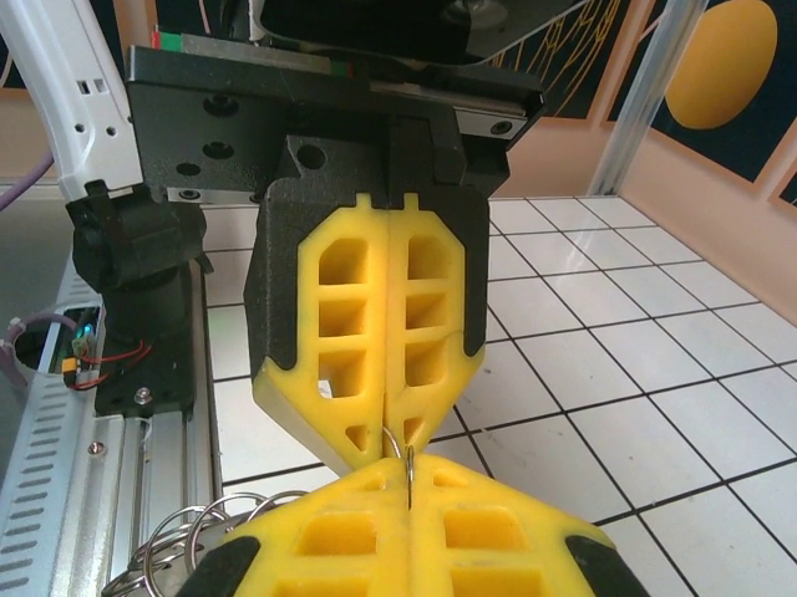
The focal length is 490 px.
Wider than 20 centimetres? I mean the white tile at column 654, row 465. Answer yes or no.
No
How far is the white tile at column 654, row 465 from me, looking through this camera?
41.9 centimetres
